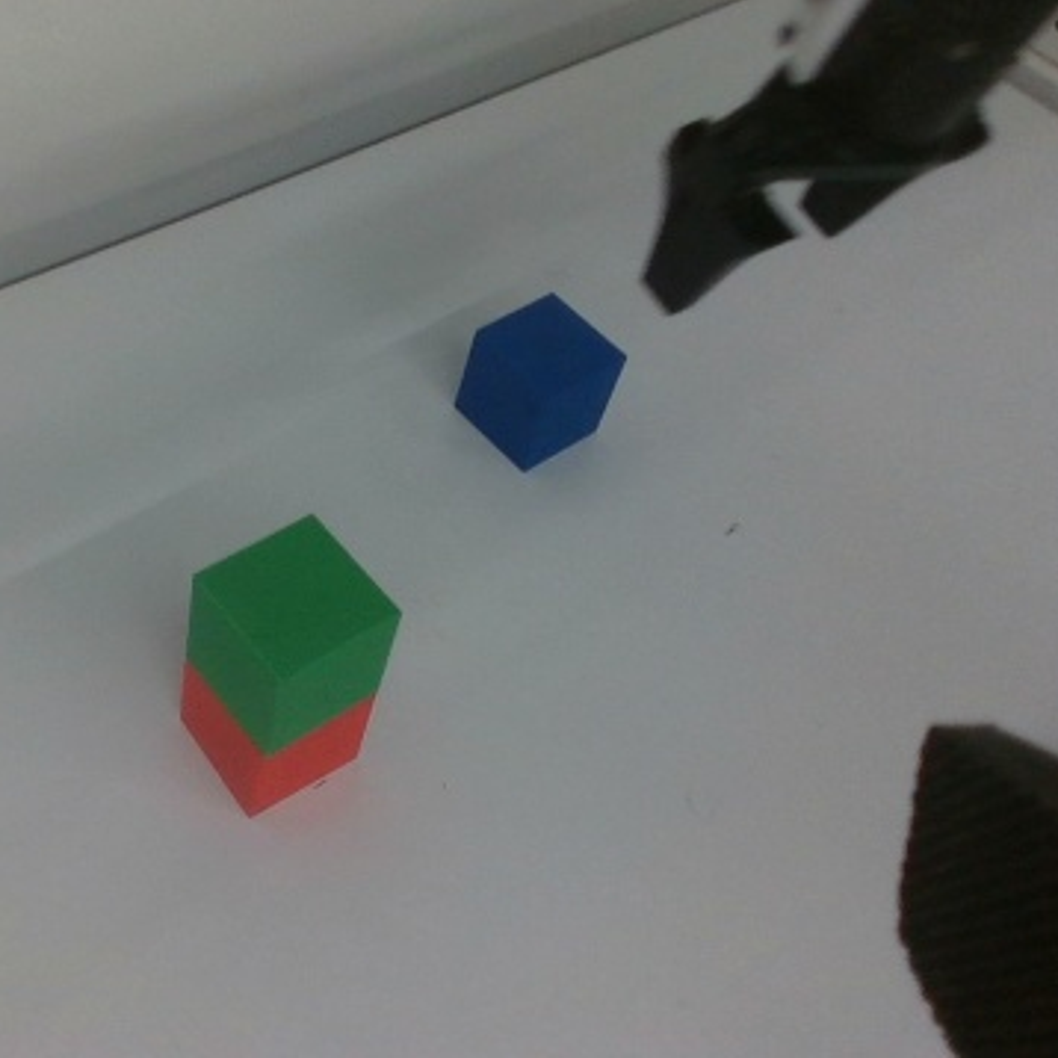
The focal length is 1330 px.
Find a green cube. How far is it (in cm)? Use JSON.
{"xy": [294, 613], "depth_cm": 42.9}
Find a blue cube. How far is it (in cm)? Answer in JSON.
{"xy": [542, 362], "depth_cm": 59.3}
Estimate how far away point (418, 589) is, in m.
0.557
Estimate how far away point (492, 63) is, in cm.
83.6
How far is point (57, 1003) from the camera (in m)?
0.436
